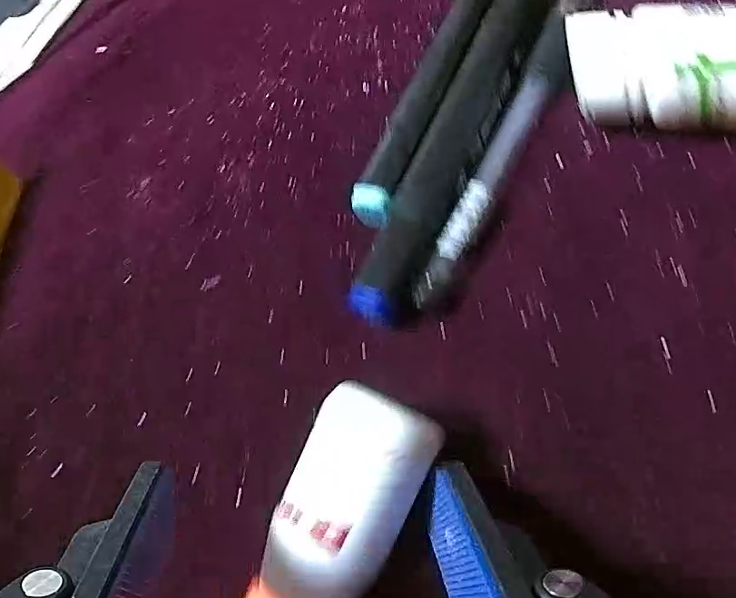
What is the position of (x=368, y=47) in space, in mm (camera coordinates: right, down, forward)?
(3, -104, 216)

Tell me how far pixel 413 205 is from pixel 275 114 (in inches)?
3.89

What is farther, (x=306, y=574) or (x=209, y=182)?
(x=209, y=182)

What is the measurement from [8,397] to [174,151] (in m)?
0.137

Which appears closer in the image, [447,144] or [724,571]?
[724,571]

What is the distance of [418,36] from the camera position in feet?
0.677

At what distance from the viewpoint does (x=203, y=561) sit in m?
0.139

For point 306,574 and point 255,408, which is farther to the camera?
point 255,408

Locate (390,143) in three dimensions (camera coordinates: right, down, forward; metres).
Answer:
(0.008, -0.047, 0.164)

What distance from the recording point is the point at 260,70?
9.49 inches

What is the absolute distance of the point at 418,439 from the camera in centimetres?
10.7

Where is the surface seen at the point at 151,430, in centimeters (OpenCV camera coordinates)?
(-7.0, 4.3, 16.8)

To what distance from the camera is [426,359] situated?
0.143 metres

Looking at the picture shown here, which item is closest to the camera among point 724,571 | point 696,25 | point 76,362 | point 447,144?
point 724,571

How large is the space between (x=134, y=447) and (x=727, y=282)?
0.597 ft

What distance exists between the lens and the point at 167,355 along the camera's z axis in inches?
7.15

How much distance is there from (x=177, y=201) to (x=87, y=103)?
171 millimetres

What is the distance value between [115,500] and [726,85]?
21.6cm

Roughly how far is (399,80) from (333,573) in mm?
168

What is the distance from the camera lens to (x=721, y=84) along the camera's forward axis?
0.112 m

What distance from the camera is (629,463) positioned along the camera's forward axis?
110mm

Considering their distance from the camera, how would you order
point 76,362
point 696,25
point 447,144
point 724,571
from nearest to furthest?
point 724,571, point 696,25, point 447,144, point 76,362

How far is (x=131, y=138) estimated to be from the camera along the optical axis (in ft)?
0.875
